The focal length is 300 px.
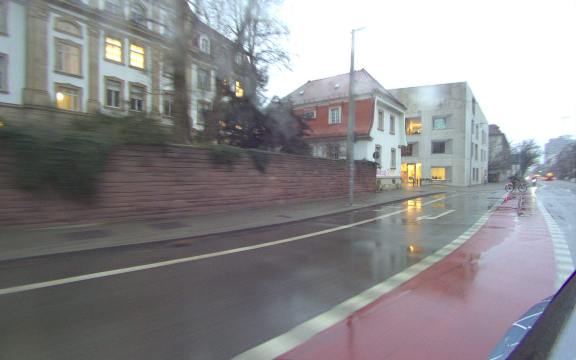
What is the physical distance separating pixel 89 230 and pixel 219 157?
4.95 meters

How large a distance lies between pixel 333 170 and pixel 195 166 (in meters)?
9.68

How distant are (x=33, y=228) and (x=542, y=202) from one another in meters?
22.8

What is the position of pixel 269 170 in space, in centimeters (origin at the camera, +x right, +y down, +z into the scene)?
(-65, -25, 1350)

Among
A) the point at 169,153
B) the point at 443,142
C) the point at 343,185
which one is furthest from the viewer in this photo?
the point at 443,142

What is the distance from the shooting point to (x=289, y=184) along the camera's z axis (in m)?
14.7

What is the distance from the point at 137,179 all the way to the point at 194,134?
28.0 feet

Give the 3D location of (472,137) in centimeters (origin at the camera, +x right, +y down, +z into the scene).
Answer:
(2698, -538, 4270)

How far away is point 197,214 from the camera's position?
34.6 feet

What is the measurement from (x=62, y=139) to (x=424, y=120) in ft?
145

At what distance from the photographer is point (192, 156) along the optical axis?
10.5 metres

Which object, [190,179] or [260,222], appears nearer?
[260,222]

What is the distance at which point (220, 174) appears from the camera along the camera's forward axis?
11451mm

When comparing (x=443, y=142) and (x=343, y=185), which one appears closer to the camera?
(x=343, y=185)

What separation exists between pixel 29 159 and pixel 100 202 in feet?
6.29

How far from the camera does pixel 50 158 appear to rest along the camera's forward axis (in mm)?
7687

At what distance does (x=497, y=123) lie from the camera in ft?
245

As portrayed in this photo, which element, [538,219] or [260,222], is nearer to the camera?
[260,222]

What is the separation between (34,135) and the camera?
7.56 metres

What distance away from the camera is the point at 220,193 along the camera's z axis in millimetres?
11456

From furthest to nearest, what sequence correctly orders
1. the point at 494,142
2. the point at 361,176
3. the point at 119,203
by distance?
the point at 494,142 > the point at 361,176 > the point at 119,203

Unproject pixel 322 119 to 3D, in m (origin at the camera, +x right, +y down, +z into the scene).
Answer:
(3.53, -5.00, 27.19)

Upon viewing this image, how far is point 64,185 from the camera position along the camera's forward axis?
7966 mm
